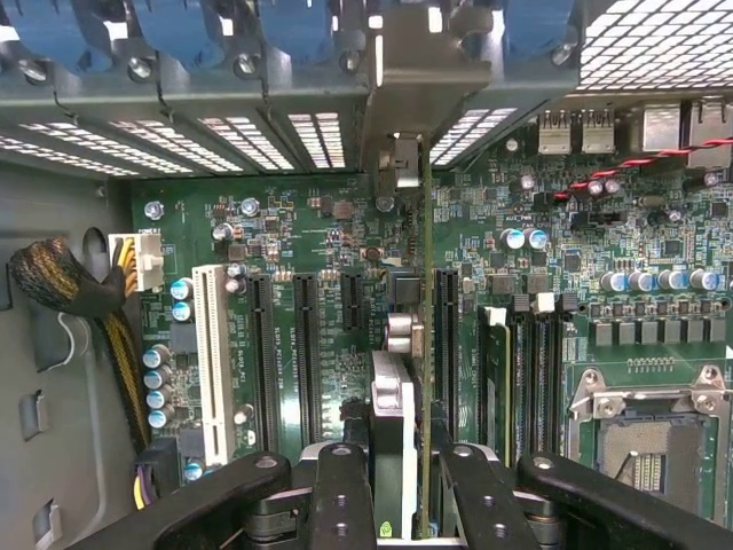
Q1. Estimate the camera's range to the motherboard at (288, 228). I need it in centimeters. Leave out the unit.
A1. 19.8

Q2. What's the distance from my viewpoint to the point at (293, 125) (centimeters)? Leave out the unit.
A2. 11.1

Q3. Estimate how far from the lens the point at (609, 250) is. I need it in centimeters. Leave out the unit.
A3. 20.1

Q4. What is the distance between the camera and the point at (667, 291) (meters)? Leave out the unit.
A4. 0.203

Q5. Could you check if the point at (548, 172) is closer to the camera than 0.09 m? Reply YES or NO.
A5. NO.

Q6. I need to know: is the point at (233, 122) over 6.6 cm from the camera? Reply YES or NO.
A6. YES.

